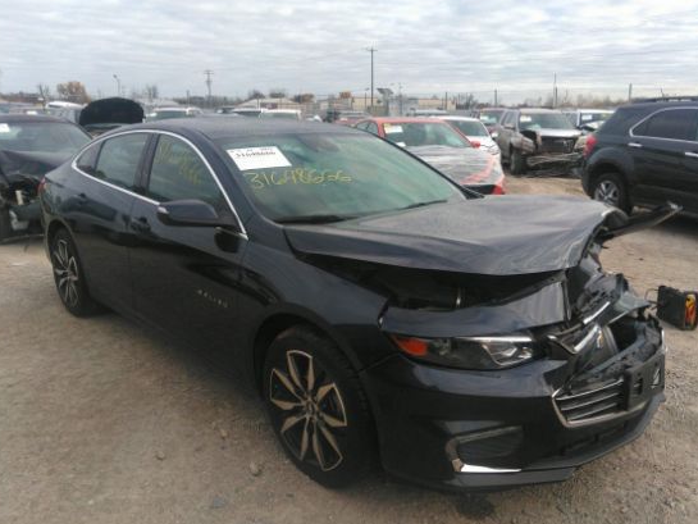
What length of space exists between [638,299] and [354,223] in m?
1.51

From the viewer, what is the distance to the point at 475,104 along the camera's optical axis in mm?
59141

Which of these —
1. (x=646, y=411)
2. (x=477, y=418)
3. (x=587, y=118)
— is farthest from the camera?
(x=587, y=118)

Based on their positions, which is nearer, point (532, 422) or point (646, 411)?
point (532, 422)

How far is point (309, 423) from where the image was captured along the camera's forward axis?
2.85 meters

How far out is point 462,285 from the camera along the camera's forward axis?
2.40 m

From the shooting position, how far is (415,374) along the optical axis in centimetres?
237

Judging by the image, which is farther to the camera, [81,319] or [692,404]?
[81,319]

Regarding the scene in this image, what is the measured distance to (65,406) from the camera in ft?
12.1

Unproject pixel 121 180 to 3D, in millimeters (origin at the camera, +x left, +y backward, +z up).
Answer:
(1576, -4327, 567)

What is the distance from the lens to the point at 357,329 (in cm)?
250

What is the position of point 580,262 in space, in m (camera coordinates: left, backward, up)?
(-1.03, -2.74, 0.00)

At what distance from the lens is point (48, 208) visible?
527 cm

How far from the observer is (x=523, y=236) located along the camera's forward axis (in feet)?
8.38

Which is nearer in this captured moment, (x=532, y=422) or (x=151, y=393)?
(x=532, y=422)

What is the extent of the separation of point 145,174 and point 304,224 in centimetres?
153

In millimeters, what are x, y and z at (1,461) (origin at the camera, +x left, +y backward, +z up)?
(1756, -3163, -1011)

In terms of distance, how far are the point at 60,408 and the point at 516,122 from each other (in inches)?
665

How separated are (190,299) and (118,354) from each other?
127 centimetres

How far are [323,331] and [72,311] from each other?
130 inches

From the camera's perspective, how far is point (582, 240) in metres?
2.61

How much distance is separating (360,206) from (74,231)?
2541 millimetres

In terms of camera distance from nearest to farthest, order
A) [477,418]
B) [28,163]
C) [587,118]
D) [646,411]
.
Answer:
[477,418], [646,411], [28,163], [587,118]
